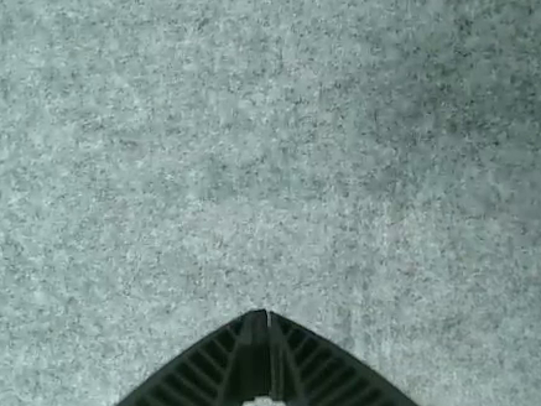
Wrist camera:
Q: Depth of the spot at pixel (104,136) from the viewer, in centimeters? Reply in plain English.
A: It's roughly 24.5cm from the lens.
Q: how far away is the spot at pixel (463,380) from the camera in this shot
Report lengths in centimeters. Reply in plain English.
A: It's roughly 22.3cm from the lens.
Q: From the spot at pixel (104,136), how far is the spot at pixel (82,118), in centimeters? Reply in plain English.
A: 1.3cm or so.
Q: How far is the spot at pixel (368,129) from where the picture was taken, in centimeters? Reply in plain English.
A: The spot at pixel (368,129) sits about 22.2cm away.
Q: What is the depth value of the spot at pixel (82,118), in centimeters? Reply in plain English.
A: Somewhere near 24.6cm.
